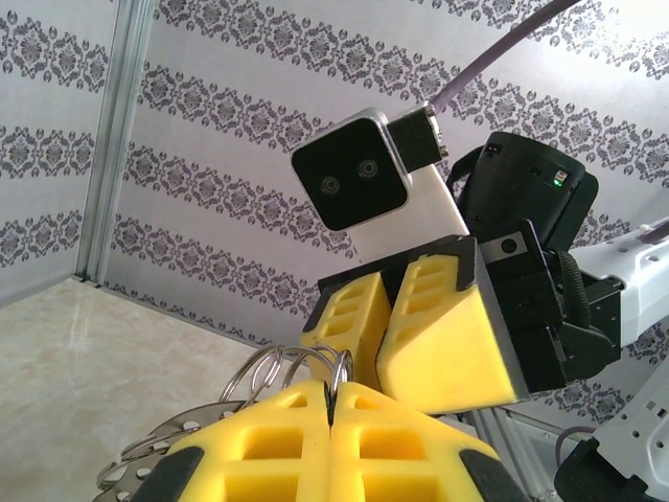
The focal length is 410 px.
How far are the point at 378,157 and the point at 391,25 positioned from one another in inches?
21.17

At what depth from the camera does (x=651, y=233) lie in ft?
0.980

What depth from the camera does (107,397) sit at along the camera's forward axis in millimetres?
465

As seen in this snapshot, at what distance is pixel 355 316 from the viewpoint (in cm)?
13.7

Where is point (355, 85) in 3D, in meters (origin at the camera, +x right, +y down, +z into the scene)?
(0.044, -0.263, 0.639)

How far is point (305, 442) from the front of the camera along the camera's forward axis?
0.067 m

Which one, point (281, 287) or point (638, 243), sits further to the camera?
point (281, 287)

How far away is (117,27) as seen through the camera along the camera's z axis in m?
0.638

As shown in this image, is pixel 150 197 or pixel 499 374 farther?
pixel 150 197

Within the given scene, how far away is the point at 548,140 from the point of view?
624mm

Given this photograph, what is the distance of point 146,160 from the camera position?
71.2cm

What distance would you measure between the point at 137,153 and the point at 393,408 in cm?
74.9

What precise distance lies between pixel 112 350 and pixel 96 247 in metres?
0.274

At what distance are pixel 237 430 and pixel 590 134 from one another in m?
0.715

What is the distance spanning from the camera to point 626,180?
62.3 cm

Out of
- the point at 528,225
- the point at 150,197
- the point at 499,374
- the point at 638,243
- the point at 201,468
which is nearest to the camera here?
the point at 201,468

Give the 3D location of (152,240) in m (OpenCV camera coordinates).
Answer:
(-0.319, -0.026, 0.746)

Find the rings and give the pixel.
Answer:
[335, 389]
